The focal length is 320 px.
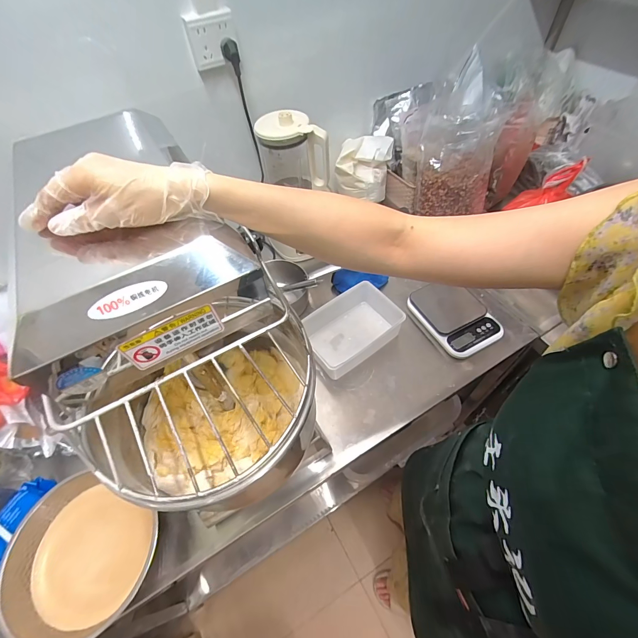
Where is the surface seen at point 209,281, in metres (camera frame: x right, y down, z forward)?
(-0.106, -0.036, 0.314)

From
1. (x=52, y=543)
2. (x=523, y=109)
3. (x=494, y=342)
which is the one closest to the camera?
(x=52, y=543)

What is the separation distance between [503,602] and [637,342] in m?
0.331

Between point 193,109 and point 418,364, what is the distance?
81.8cm

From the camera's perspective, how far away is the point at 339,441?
2.159 ft

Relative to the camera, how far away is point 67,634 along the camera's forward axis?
48.0cm

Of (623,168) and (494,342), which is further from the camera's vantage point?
(623,168)

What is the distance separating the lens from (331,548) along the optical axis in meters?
1.190

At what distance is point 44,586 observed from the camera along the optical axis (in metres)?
0.527

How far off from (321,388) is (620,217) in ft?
1.898

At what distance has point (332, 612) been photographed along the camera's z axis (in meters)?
1.096

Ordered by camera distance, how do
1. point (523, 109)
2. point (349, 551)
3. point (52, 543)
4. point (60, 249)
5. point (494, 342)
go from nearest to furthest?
1. point (60, 249)
2. point (52, 543)
3. point (494, 342)
4. point (523, 109)
5. point (349, 551)

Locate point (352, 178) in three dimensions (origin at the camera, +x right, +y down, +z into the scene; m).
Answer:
(0.098, -0.411, 0.952)

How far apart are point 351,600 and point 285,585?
0.232 m

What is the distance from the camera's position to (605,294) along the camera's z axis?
263 mm

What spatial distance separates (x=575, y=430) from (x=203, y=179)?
1.242 feet

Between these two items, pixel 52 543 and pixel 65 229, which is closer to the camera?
pixel 65 229

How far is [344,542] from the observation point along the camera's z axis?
1202 millimetres

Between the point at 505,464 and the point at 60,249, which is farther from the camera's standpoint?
the point at 60,249

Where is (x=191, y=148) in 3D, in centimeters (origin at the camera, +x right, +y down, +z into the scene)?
(-36.0, -48.1, 91.8)

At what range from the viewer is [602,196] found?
0.853 ft

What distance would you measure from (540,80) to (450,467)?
1.268 m

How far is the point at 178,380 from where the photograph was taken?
1.808 ft
